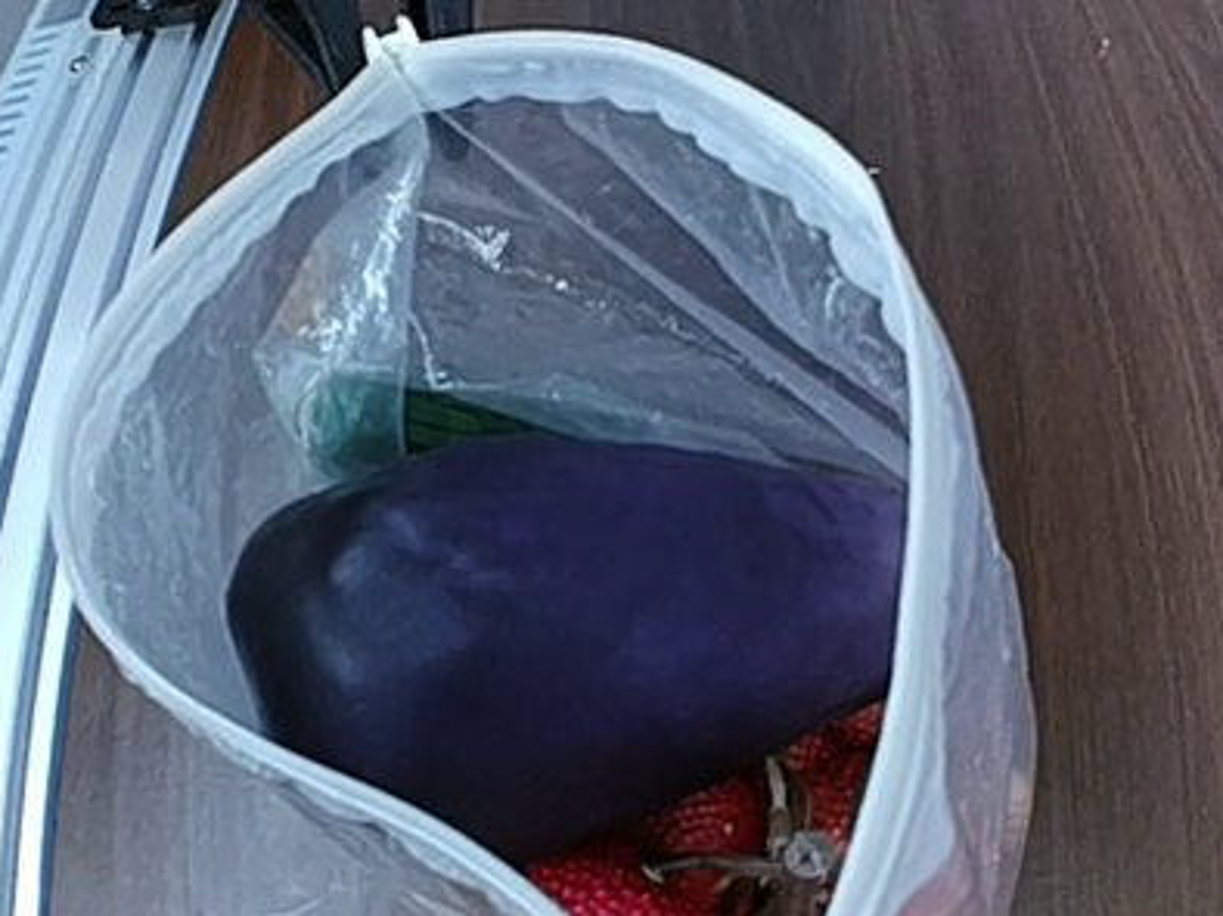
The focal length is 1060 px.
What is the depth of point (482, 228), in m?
0.18
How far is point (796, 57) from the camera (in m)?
0.41
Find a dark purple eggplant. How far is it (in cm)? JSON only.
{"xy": [544, 638], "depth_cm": 15.1}
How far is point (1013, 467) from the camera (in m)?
0.34
